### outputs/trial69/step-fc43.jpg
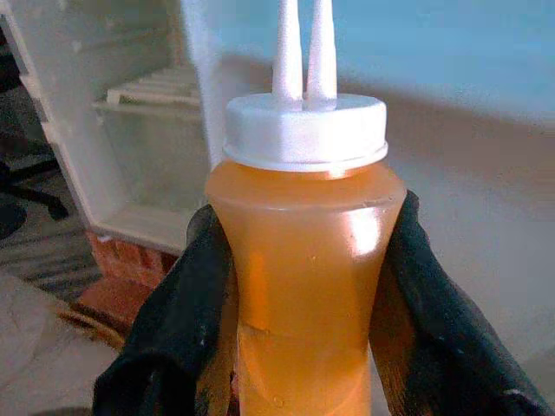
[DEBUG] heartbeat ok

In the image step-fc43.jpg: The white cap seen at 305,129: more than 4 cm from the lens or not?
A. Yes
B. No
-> A
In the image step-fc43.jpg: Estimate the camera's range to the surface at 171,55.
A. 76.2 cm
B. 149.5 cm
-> A
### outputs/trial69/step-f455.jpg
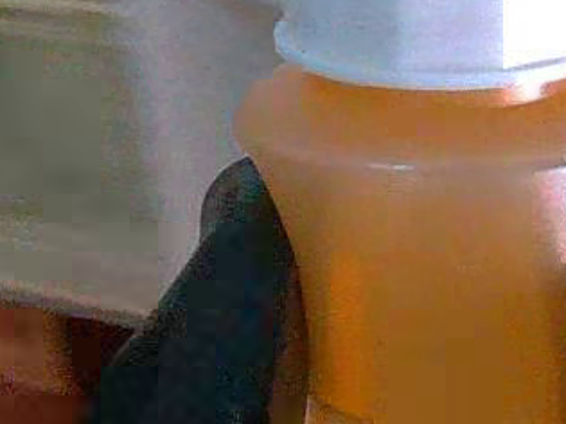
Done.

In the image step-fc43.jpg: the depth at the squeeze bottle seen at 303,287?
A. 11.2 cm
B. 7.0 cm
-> B
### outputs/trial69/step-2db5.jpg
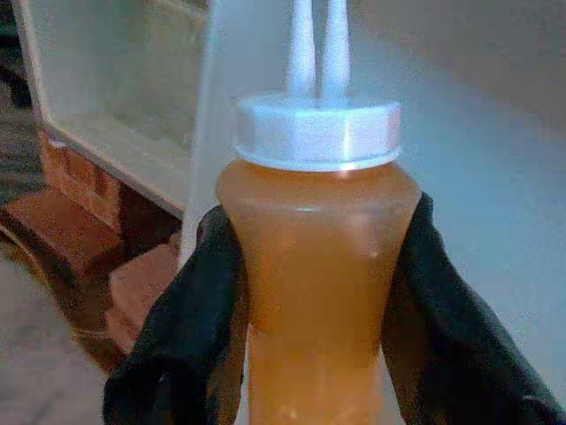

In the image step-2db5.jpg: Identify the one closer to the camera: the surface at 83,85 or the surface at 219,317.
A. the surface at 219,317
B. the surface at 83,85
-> A
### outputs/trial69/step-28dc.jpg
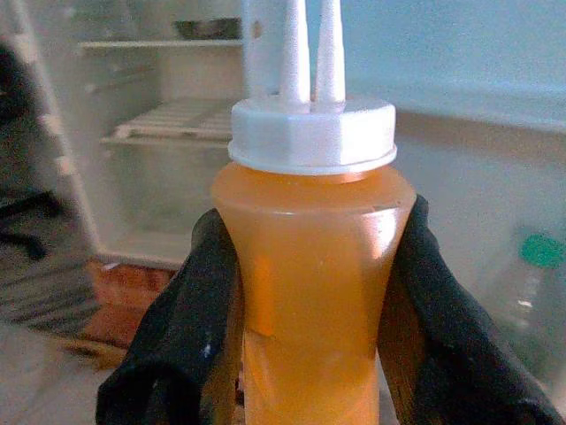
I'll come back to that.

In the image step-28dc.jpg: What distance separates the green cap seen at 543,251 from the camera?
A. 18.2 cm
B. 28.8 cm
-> B
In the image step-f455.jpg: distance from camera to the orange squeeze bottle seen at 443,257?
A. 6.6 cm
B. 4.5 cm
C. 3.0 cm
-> A
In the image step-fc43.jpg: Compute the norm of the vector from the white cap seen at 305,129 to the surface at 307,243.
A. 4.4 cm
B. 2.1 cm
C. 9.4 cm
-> B
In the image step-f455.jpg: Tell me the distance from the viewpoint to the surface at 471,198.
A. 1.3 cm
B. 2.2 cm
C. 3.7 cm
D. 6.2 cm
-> D
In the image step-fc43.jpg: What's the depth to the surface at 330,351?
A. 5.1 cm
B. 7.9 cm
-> B
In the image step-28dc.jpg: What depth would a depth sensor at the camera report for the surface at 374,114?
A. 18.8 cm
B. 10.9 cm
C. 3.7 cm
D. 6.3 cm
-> D
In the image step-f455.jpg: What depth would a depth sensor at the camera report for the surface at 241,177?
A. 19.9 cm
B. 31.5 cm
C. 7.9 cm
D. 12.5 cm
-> C
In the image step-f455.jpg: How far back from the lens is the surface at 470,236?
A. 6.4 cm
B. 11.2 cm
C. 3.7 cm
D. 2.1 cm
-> A
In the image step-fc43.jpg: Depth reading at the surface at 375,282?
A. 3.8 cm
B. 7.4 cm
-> B
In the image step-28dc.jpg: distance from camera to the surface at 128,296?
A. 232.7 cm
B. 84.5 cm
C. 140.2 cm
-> B
